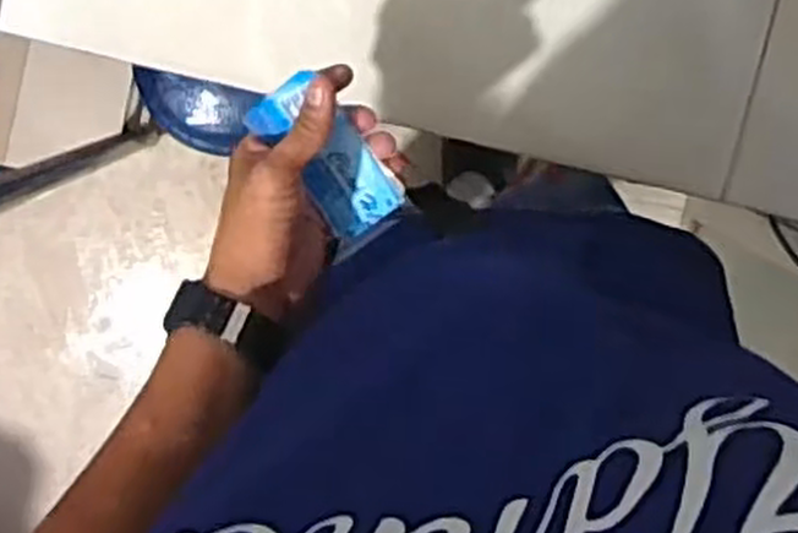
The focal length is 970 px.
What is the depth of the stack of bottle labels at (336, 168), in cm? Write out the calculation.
Edges: (272, 91), (378, 226)
Actual size ≈ 10.7 cm
Size in the image = √((378 − 272)² + (226 − 91)²) = 172 px
Distance = focal length × actual size ÷ size in the image = 970 × 10.7 ÷ 172 = 60.3 cm
